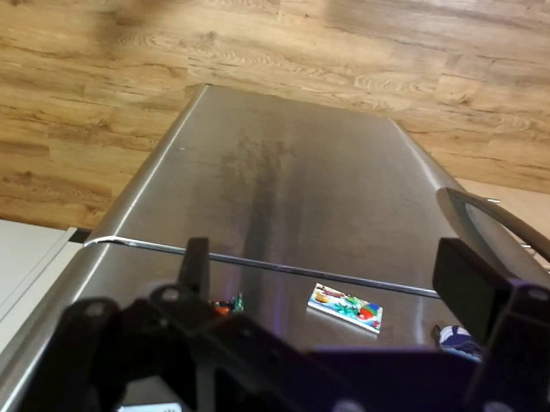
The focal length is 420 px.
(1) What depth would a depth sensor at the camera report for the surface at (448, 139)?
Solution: The camera is separated from the surface at (448, 139) by 155 cm.
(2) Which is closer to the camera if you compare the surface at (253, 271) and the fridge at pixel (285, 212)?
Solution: Of the surface at (253, 271) and the fridge at pixel (285, 212), the camera is closer to the surface at (253, 271).
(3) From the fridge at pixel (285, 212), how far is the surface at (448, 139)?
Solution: The distance separating the fridge at pixel (285, 212) and the surface at (448, 139) is roughly 108 cm.
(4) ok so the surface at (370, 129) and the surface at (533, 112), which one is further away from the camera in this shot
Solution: From the camera's viewpoint, the farther of the surface at (370, 129) and the surface at (533, 112) is the surface at (533, 112).
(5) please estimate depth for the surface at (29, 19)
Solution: The surface at (29, 19) sits 133 cm from the camera.
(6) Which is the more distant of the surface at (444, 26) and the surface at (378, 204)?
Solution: For the surface at (444, 26) versus the surface at (378, 204), the deeper object is the surface at (444, 26).
